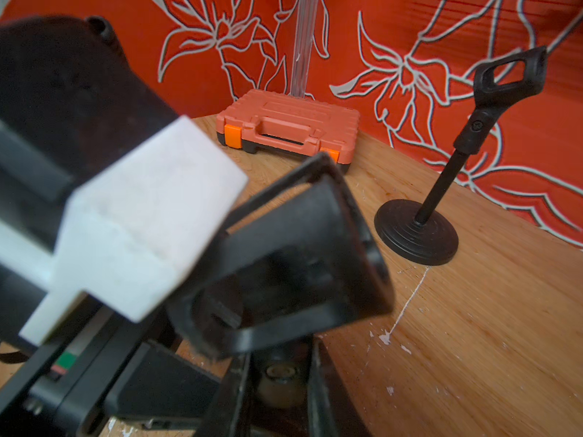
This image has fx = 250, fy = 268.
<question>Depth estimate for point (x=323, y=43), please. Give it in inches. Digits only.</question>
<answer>26.0</answer>
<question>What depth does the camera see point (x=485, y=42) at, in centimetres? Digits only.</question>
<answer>42.0</answer>
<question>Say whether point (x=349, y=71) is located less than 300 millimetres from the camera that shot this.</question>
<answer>no</answer>
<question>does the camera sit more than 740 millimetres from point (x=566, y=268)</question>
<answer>no</answer>
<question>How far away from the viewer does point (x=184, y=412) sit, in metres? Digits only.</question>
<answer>0.085</answer>
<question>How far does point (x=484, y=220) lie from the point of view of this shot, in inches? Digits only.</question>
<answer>16.5</answer>
